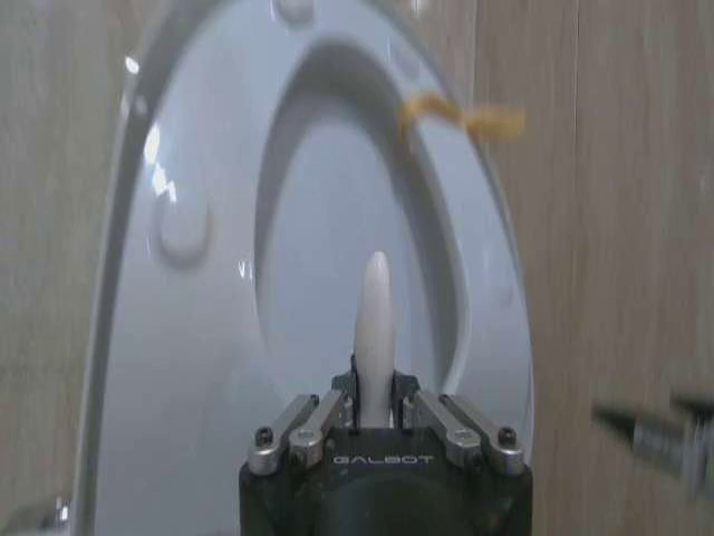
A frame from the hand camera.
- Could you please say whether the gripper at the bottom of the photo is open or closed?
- Closed around a pale object
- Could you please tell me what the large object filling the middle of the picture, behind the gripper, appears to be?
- It appears to be a white toilet seat with its lid.
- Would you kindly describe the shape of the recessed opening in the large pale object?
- The opening is a long oval.
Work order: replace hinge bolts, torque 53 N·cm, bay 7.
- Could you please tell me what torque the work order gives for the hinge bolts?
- The work order gives a torque of 53 N·cm.
- Is the distance from the camera to the spot at x=288, y=258 greater than the distance to the spot at x=203, y=77? Yes or no?
- Yes.
- Is the point at x=374, y=324 more remote from the camera than the lid at x=190, y=335? Yes or no?
- No.
- Is the camera more than 63 inches away from the spot at x=558, y=430? Yes or no?
- No.
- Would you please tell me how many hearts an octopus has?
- Three hearts
- Which has the larger depth value, the spot at x=600, y=67 or the spot at x=698, y=385?
- The spot at x=600, y=67.
